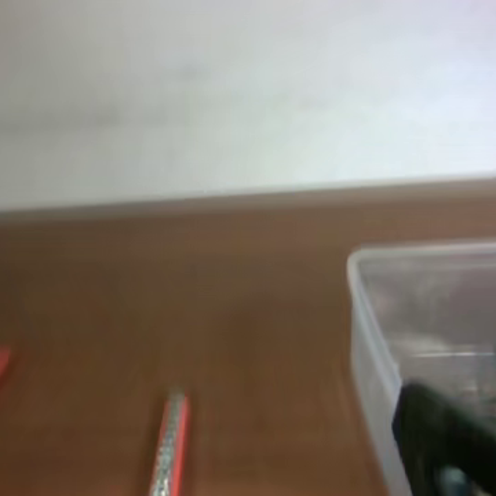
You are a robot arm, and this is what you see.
**Question:** How far left/right must the TCP travel to sit in line with the container at x=465, y=305?
(A) 20.4 centimetres to the left
(B) 20.4 centimetres to the right
**Answer:** B

**Question:** The container at x=465, y=305: how far in front of the fingers, along the direction the hand points?
(A) 41.5 centimetres
(B) 20.4 centimetres
**Answer:** B

